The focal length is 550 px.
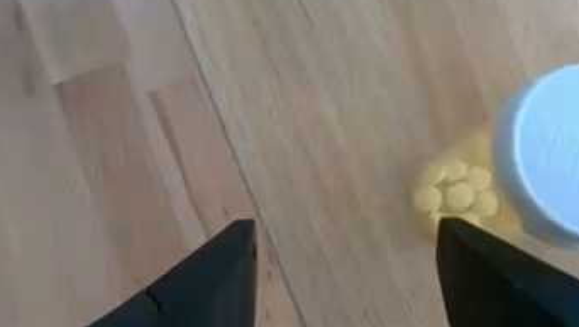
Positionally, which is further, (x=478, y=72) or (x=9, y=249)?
(x=9, y=249)

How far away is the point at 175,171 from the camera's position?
28.4 cm

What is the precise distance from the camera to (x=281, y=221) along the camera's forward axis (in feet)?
0.444

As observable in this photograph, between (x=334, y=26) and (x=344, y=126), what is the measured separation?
2.7 cm

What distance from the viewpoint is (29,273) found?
27.1cm

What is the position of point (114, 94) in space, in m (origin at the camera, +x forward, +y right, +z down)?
(0.289, -0.091, -0.037)

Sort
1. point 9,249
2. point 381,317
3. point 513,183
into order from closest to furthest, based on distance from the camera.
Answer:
1. point 513,183
2. point 381,317
3. point 9,249

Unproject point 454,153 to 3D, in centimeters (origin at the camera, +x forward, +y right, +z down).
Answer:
(13.8, 4.2, -0.3)

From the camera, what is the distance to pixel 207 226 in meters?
0.280

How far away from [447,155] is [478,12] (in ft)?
0.140

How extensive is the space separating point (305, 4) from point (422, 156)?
0.166 feet

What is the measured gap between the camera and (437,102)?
0.143m

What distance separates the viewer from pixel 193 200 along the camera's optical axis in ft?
0.925

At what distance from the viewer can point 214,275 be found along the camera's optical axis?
0.263 feet

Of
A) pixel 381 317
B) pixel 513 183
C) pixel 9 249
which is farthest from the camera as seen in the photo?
pixel 9 249

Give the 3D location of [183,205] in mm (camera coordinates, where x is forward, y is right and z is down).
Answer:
(281, -53, 21)

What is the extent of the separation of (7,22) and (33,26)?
1.3cm

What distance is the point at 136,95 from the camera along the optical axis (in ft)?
0.949

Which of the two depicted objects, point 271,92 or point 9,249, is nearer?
point 271,92

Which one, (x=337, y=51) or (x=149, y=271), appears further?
(x=149, y=271)

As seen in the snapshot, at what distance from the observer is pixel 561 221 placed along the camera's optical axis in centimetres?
7.6

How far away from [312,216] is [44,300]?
0.190 meters

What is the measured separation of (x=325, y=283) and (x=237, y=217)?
6.04 inches
